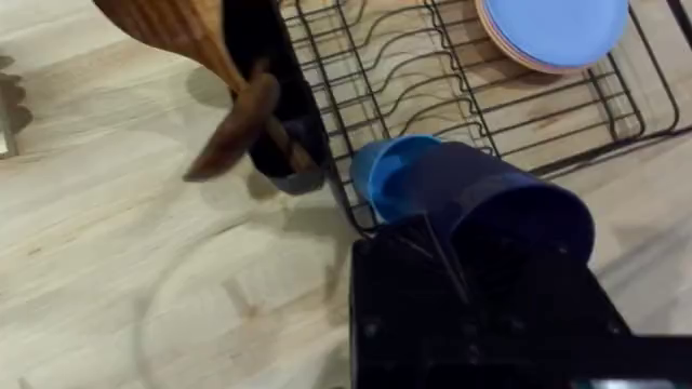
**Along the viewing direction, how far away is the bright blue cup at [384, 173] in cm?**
around 30.6 cm

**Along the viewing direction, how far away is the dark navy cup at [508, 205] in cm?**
around 19.4 cm

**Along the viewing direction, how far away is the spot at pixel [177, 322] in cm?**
around 36.9 cm

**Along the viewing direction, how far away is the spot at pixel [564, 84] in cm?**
around 47.5 cm

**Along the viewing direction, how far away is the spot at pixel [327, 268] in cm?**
around 39.7 cm

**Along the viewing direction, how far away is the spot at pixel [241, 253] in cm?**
around 38.9 cm

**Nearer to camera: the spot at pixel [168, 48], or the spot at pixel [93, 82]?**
the spot at pixel [168, 48]

